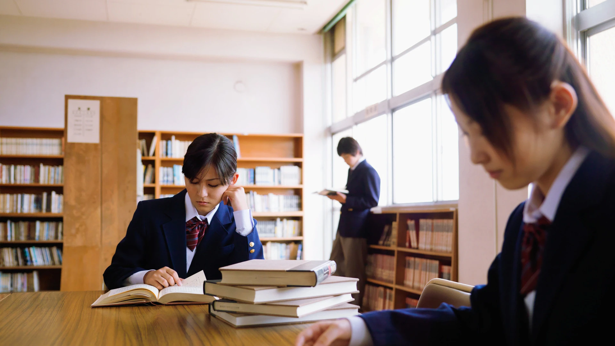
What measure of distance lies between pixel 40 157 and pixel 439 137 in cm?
485

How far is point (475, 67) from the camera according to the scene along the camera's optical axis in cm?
65

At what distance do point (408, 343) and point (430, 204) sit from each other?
3.93 m

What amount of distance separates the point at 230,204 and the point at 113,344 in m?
1.11

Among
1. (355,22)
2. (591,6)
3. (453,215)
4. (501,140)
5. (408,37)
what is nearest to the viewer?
(501,140)

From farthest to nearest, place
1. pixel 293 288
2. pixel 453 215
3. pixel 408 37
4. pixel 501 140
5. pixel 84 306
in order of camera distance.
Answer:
pixel 408 37 → pixel 453 215 → pixel 84 306 → pixel 293 288 → pixel 501 140

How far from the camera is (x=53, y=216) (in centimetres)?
595

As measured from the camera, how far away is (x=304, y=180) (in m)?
6.91

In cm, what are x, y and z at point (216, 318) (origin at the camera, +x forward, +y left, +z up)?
(110, 21, -33)

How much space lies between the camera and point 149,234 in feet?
5.71

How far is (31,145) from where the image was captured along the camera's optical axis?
593 cm

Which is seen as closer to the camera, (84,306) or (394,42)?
(84,306)

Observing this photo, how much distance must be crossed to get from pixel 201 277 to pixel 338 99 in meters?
5.68

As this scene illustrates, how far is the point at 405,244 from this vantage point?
4703 mm

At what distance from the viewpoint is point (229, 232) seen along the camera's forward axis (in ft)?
5.76

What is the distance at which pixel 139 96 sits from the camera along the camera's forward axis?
6.70 m

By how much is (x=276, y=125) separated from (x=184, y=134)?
4.55ft

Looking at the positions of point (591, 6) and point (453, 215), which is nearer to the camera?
point (591, 6)

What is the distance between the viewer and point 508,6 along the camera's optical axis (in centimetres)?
326

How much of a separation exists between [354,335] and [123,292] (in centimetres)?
75

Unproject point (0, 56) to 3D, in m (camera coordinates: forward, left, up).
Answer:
(6.35, 4.07, 1.54)

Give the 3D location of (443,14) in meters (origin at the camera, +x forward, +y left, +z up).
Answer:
(4.43, -1.25, 1.46)

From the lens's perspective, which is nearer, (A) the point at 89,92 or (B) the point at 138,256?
(B) the point at 138,256
